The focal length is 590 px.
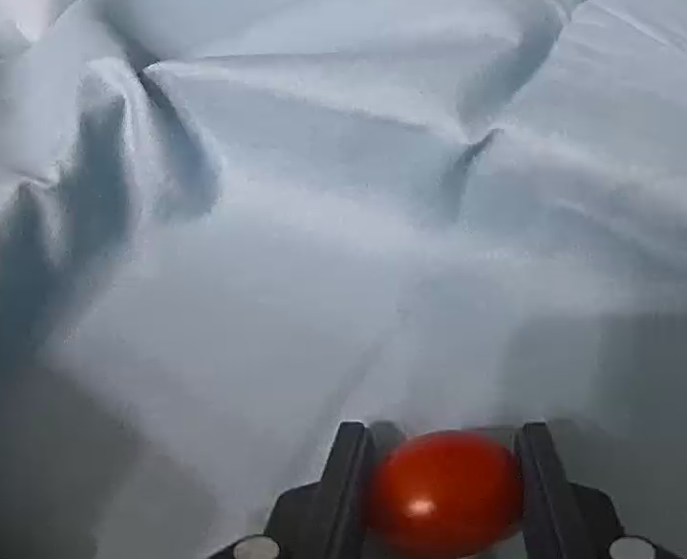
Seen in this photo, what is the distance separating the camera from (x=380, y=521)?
0.102 m

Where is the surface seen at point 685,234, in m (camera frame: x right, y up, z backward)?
(0.078, 0.011, -0.118)

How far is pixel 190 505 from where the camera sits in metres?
0.124

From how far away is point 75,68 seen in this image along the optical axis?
0.170 m

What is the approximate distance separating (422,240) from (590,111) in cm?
5.7

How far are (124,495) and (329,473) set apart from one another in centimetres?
6.0

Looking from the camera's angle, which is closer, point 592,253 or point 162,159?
point 592,253

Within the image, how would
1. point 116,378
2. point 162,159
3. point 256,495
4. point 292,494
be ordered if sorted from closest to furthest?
point 292,494 < point 256,495 < point 116,378 < point 162,159

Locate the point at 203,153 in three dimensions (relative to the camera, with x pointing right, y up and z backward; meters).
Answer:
(-0.043, 0.037, -0.170)

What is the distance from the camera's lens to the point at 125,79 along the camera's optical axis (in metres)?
0.160

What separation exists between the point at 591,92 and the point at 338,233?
8.2cm

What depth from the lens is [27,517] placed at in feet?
0.411

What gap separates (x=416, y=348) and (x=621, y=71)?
113 mm

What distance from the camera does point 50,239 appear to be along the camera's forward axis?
14.8cm

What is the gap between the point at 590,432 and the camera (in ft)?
0.389

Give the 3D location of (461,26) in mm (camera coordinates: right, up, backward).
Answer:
(33, 76, -161)

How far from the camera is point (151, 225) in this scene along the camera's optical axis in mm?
167

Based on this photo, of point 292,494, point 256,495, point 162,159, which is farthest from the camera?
point 162,159

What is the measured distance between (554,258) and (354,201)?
5.4 centimetres

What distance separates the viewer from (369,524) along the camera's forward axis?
4.11 inches

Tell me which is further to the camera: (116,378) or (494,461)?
(116,378)

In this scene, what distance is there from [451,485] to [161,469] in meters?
0.071

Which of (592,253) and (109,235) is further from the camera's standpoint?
(109,235)
